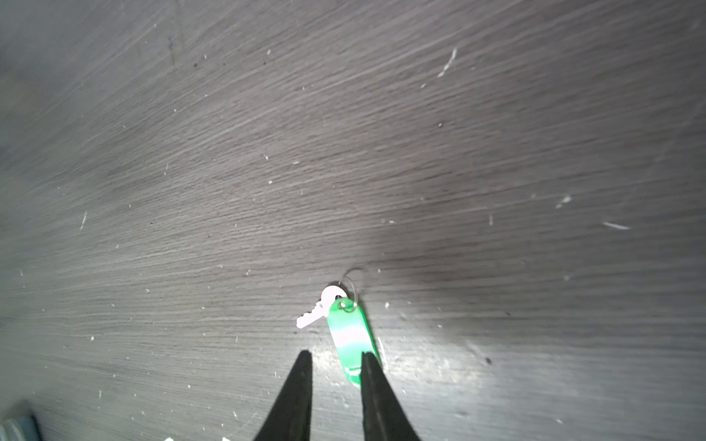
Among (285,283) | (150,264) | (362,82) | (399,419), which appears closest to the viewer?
(399,419)

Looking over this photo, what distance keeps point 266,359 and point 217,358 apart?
0.047 meters

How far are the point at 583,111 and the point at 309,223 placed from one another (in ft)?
0.422

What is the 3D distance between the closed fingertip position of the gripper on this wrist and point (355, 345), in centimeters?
4.5

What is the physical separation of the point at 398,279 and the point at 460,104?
0.269 feet

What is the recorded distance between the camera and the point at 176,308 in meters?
0.201

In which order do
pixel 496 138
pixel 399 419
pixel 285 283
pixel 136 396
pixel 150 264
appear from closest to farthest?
pixel 399 419 < pixel 496 138 < pixel 285 283 < pixel 150 264 < pixel 136 396

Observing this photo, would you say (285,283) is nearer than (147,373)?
Yes

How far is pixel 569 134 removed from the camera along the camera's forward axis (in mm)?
96

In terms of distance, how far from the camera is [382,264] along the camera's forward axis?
130mm

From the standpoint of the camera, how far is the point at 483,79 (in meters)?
0.106

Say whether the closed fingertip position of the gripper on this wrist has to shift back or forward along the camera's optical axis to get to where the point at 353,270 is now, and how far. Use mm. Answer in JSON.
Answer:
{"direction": "forward", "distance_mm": 42}

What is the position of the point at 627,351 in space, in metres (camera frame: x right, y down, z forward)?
(0.111, 0.045, 0.094)

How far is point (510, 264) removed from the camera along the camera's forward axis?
107 millimetres

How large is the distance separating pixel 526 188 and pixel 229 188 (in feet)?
0.546

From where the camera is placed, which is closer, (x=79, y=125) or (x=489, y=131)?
(x=489, y=131)

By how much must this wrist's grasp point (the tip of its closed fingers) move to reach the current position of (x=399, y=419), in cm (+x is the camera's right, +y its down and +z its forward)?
(1.7, -0.4, -3.2)

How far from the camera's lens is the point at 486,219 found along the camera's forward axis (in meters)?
0.109

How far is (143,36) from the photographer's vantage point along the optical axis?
0.632ft

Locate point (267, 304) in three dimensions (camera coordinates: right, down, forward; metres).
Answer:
(-0.046, 0.050, 0.162)

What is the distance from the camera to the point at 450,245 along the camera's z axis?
4.56 inches

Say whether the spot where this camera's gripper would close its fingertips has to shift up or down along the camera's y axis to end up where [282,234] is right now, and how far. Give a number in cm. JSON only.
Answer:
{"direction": "up", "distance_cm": 4.4}

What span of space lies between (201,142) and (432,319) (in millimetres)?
183

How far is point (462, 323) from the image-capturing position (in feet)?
0.381

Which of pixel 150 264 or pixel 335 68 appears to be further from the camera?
pixel 150 264

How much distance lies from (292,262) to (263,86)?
0.339 ft

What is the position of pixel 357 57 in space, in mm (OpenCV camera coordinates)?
(10, -80, 127)
